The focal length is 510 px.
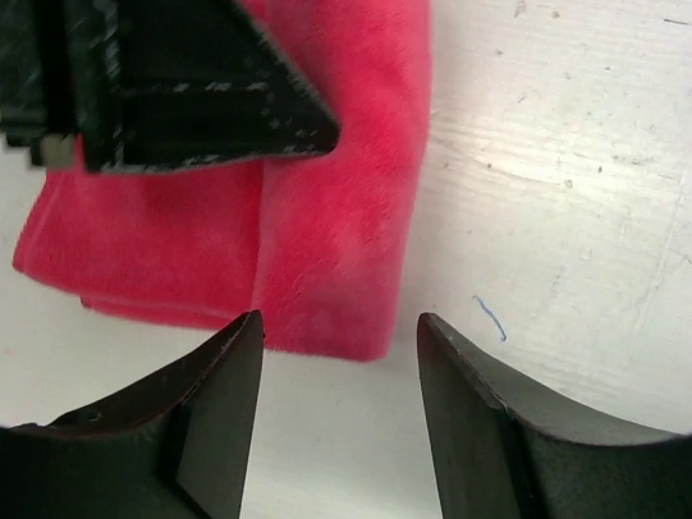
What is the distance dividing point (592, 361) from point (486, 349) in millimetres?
46

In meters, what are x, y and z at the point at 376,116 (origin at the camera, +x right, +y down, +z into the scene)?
(0.011, -0.050, 0.177)

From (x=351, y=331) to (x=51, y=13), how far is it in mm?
128

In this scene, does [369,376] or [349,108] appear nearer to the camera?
[349,108]

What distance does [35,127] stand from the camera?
122 mm

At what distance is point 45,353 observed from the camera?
0.26 metres

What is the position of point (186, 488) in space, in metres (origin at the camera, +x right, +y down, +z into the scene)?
(-0.025, 0.036, 0.078)

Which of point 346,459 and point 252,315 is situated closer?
point 252,315

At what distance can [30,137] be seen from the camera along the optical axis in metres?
0.12

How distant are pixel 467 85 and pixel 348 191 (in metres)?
0.08

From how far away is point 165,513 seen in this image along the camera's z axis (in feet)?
0.23

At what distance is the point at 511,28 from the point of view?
0.22m

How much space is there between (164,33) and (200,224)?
0.314ft

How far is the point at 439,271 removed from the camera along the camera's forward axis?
0.23 meters

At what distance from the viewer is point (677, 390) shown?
0.21 meters

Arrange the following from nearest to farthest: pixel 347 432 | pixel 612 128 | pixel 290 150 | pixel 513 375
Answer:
pixel 513 375
pixel 290 150
pixel 612 128
pixel 347 432

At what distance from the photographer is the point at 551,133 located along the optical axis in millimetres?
216

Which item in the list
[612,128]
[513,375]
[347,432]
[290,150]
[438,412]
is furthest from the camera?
[347,432]

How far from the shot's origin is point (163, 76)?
0.471 feet

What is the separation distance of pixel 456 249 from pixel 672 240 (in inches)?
3.56

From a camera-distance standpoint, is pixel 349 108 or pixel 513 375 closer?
pixel 513 375

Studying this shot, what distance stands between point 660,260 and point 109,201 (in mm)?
242

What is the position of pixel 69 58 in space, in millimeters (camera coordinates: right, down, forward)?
(-68, -50, 123)
